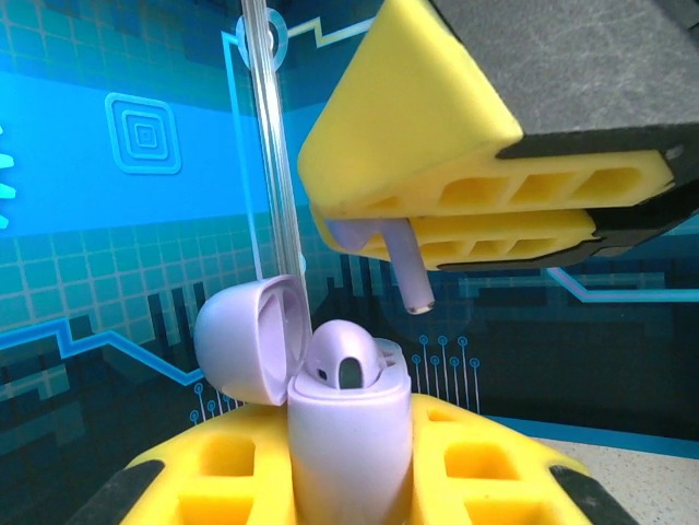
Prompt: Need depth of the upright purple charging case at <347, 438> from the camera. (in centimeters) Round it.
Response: 7

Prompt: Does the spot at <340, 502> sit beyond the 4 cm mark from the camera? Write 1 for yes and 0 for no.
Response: 1

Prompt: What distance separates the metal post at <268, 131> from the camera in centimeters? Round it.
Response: 85

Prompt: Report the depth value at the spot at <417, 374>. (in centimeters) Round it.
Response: 81

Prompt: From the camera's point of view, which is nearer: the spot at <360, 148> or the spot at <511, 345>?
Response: spot at <360, 148>

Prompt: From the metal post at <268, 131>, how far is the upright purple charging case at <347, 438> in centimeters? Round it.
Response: 85

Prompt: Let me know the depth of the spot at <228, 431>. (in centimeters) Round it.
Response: 8

